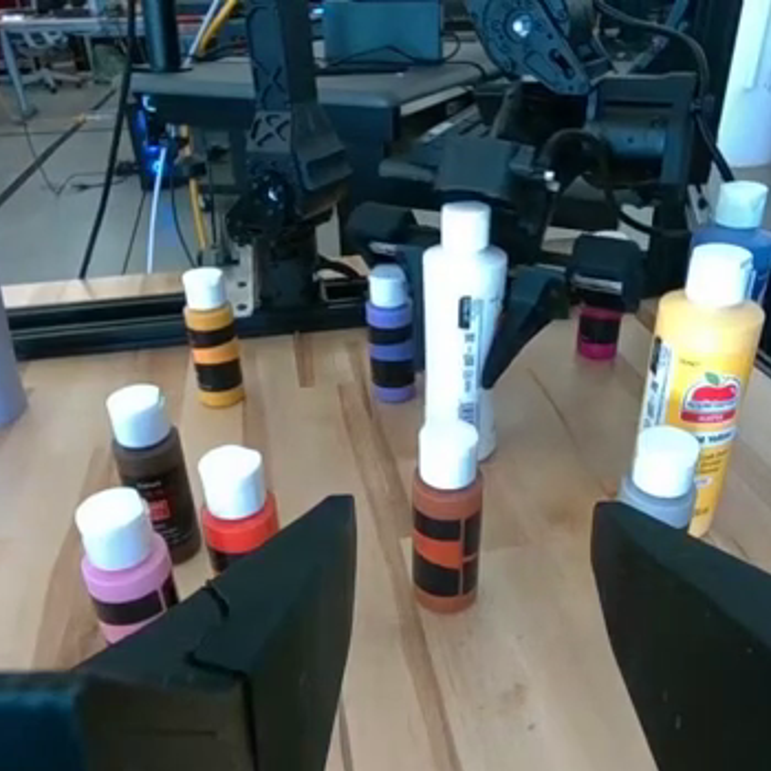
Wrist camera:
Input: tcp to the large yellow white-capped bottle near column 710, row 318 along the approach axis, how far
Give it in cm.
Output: Close to 23.2 cm.
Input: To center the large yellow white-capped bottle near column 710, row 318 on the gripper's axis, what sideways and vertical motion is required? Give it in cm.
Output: Move 12.9 cm right and 2.1 cm down.
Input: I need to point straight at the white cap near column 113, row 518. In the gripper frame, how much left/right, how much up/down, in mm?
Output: Shift 125 mm left and 80 mm down.
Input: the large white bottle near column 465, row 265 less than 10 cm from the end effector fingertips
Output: nope
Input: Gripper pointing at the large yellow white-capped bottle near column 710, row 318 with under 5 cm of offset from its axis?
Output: nope
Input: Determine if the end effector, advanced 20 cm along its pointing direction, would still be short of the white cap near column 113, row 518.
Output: nope
